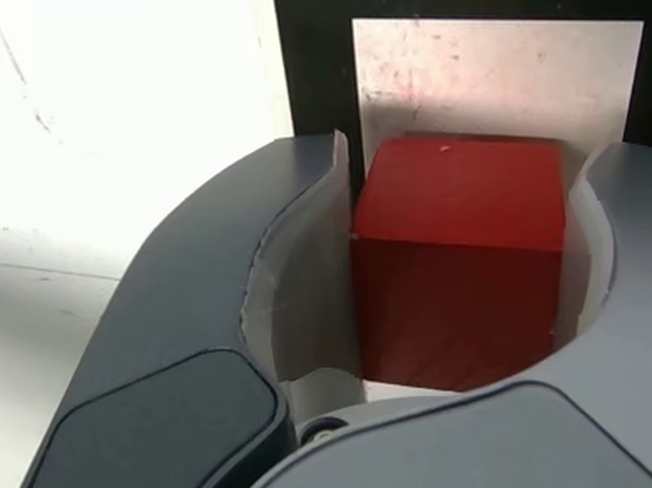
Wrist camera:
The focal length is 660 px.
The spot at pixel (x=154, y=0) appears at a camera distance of 0.154 meters.
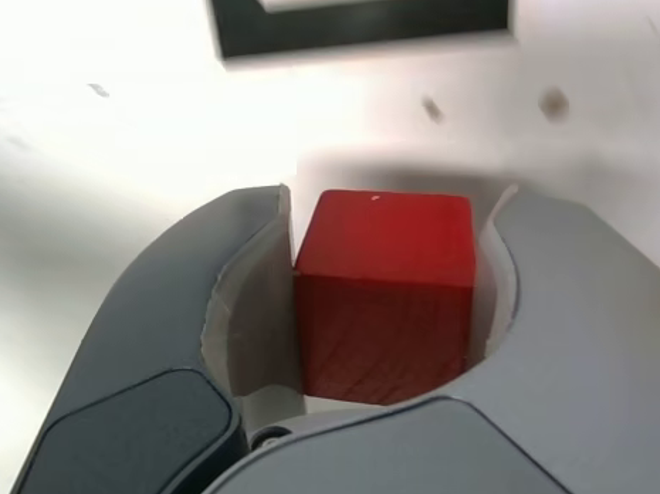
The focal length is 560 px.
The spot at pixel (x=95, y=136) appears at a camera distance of 0.221 meters.
